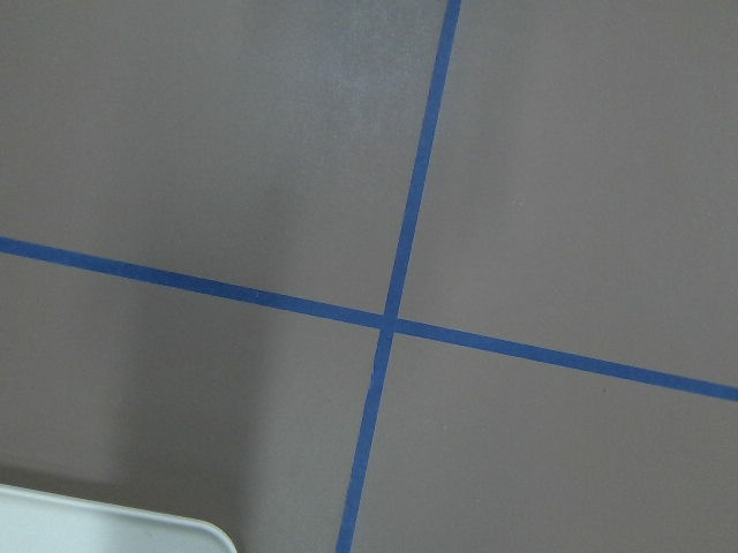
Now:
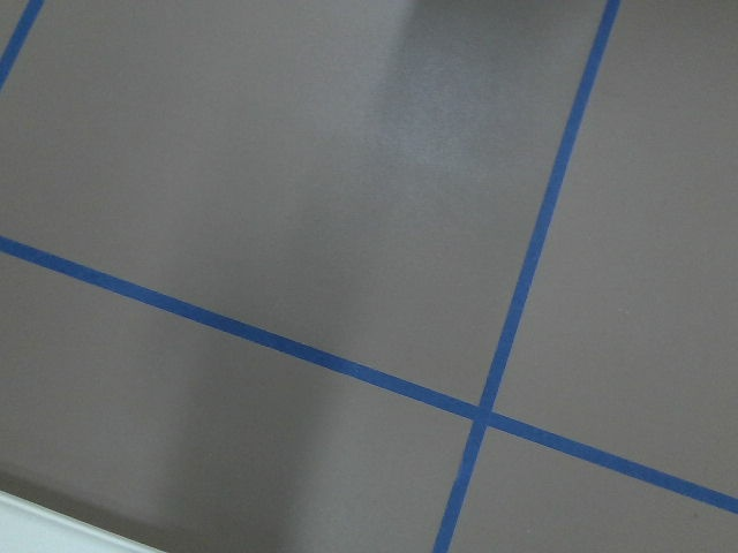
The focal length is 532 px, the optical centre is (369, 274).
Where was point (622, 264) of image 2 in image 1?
[512, 157]
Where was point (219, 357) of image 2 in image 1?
[113, 300]
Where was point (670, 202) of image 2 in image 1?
[555, 88]
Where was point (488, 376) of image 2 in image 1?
[390, 284]
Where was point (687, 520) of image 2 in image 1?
[597, 396]
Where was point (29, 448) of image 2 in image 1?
out of view
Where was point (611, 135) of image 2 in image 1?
[490, 26]
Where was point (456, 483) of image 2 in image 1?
[369, 391]
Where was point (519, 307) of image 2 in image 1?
[414, 212]
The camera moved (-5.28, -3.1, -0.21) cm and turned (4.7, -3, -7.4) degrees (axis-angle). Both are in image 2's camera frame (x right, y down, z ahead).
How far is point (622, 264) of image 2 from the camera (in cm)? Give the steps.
Same point in image 1: (512, 157)
Lens distortion: small
Corrected for the turn = (512, 157) rotated by (-4.7, 3, 7.4) degrees = (551, 222)
Parallax in x = 551 − 622 = -71 px
Pixels from centre = 551 − 369 = 182 px
Depth = (focal length × move right − pixels from centre × move ahead) ÷ parallax = (532 × (-5.28) − 182 × (-0.21)) ÷ (-71) = (-2808.96 − (-38.22)) ÷ (-71) = -2770.74 ÷ (-71) = 39.0 cm
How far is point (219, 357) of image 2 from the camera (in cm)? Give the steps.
Same point in image 1: (113, 300)
Lens distortion: small
Corrected for the turn = (113, 300) rotated by (-4.7, 3, 7.4) degrees = (141, 312)
Parallax in x = 141 − 219 = -78 px
Pixels from centre = 141 − 369 = -228 px
Depth = (focal length × move right − pixels from centre × move ahead) ÷ parallax = (532 × (-5.28) − (-228) × (-0.21)) ÷ (-78) = (-2808.96 − 47.88) ÷ (-78) = -2856.84 ÷ (-78) = 36.6 cm
